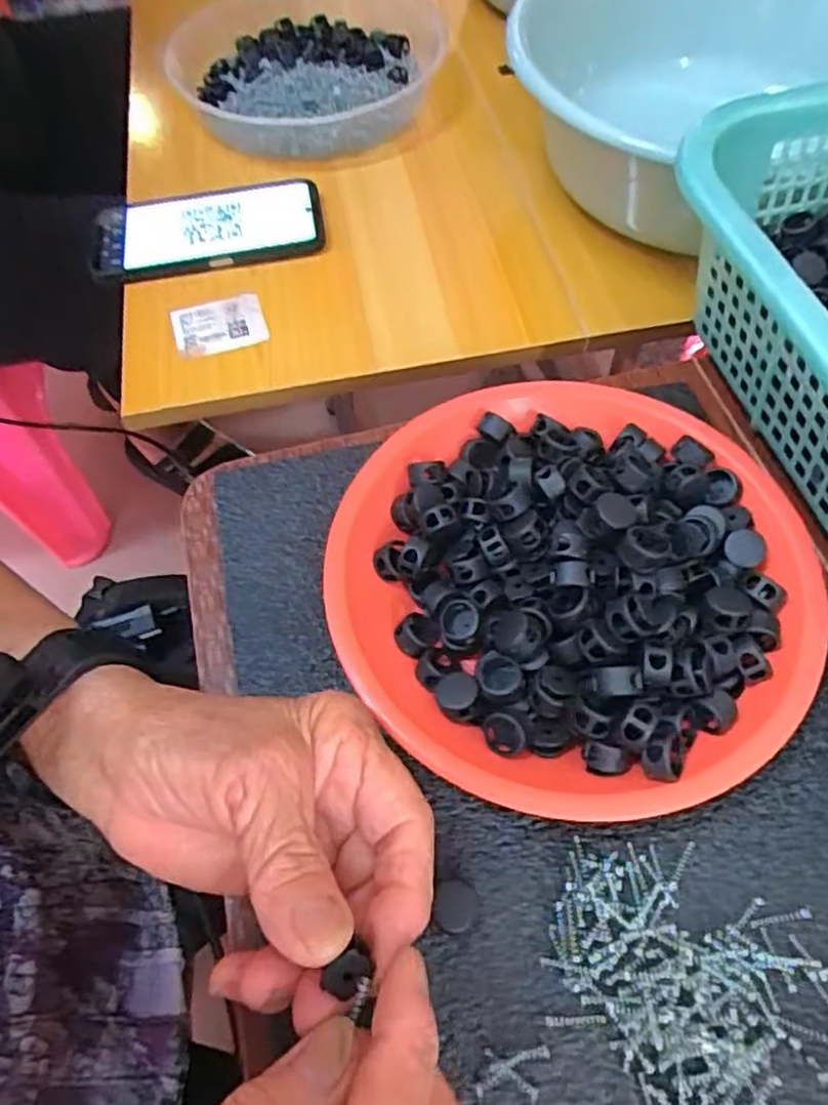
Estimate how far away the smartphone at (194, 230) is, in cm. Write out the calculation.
Edges: (93, 249), (323, 215)
Physical span parallel to the image plane ≈ 16.9 cm
Span in pixels = √((323 - 93)² + (249 - 215)²) = 232 px
Focal length ≈ 710 px
Depth = focal length × physical span / span in pixels = 710 × 16.9 / 232 = 51.7 cm
